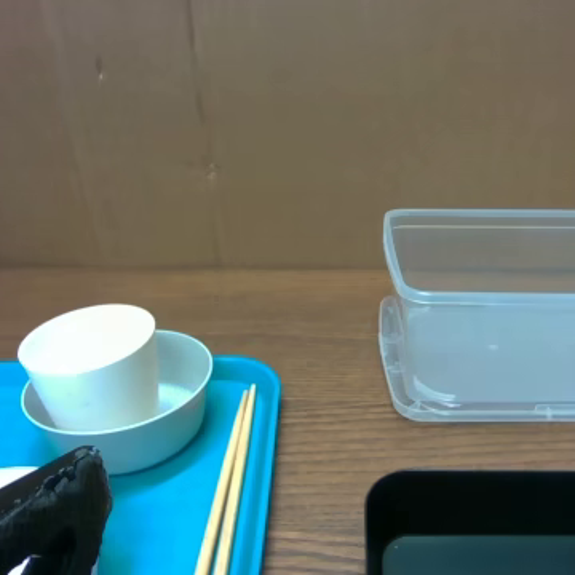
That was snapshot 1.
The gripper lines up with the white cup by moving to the left.
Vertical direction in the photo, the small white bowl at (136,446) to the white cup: up.
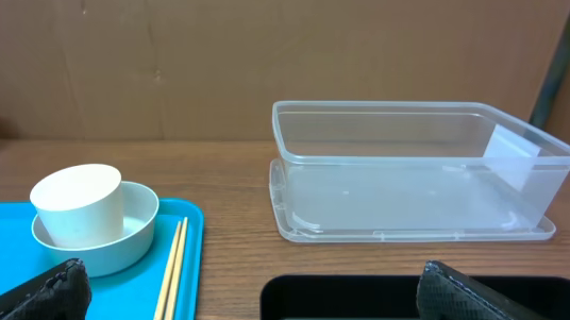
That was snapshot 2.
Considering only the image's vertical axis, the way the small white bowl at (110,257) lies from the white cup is down.
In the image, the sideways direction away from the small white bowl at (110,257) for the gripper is right.
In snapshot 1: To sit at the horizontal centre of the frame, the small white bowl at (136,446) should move right.
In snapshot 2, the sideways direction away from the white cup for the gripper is right.
